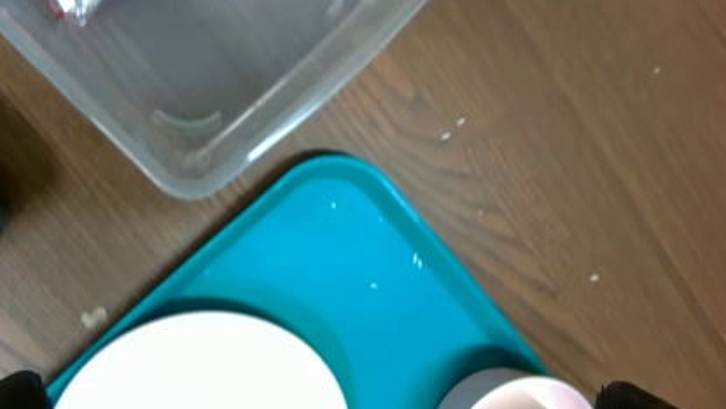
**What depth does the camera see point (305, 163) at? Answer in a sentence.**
It's 346 millimetres away.

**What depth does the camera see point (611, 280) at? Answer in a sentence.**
It's 445 millimetres away.

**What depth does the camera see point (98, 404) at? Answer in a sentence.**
It's 331 millimetres away.

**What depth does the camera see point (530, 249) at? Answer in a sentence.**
It's 421 millimetres away.

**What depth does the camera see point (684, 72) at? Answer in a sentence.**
It's 442 millimetres away.

